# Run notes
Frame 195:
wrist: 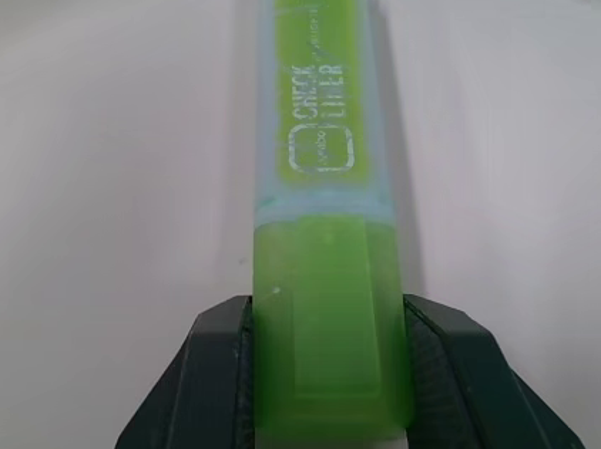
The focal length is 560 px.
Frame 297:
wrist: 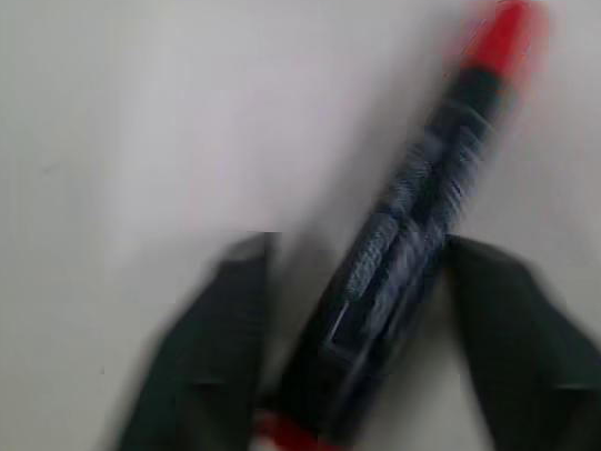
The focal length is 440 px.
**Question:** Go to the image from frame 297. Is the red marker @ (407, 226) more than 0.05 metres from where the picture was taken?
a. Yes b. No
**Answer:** a

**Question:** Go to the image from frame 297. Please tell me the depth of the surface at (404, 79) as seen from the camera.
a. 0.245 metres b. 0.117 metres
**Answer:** b

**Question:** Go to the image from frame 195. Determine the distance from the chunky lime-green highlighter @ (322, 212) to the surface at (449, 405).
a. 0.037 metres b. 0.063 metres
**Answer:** a

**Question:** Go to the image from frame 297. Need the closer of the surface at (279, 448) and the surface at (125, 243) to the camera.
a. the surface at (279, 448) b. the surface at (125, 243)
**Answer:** a

